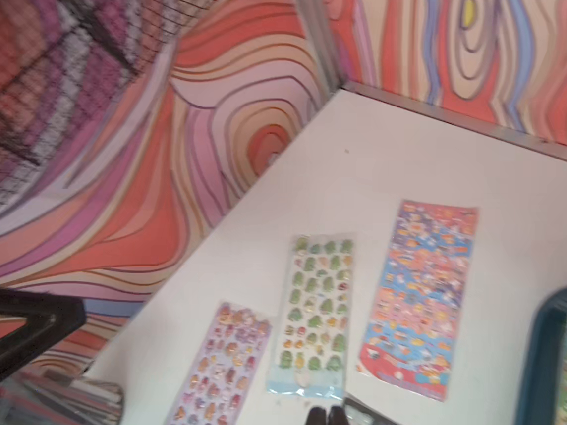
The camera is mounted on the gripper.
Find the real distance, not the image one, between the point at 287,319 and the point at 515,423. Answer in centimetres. roughly 26.5 centimetres
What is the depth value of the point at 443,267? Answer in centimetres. That's 37.6 centimetres.
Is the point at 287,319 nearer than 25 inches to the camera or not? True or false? true
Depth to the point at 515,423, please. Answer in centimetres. 25.2 centimetres.
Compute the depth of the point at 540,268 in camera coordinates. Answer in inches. It's 12.9 inches away.
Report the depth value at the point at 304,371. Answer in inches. That's 15.1 inches.
